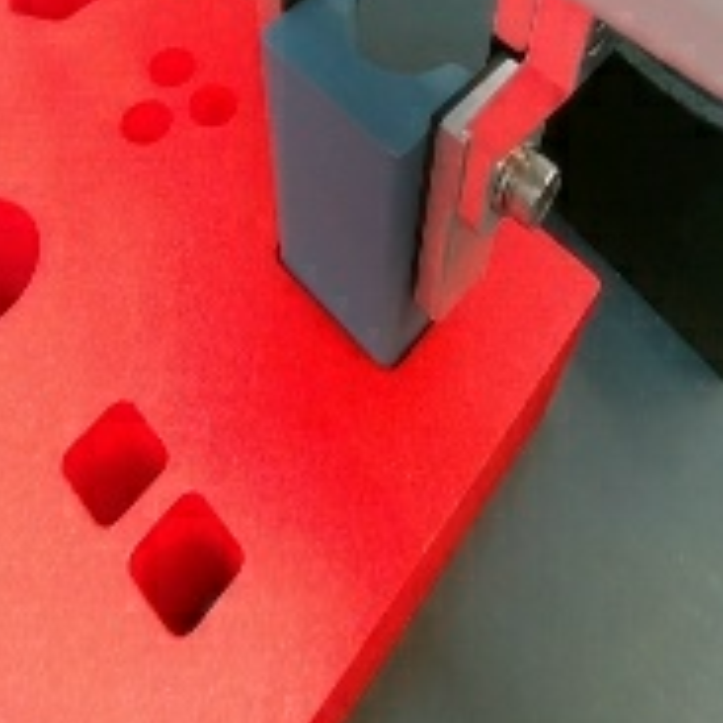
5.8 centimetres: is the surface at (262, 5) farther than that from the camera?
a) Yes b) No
a)
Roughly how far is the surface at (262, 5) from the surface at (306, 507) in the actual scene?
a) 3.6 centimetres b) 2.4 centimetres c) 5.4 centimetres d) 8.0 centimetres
d)
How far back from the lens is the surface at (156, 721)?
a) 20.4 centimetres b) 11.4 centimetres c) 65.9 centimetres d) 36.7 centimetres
b)
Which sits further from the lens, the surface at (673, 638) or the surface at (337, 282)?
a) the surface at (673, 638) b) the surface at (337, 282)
a)
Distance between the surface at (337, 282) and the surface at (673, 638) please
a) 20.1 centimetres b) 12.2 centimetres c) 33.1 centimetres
b)
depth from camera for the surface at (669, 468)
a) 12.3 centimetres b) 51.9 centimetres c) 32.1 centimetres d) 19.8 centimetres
d)
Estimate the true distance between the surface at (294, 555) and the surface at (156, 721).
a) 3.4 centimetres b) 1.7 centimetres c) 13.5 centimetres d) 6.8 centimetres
a)
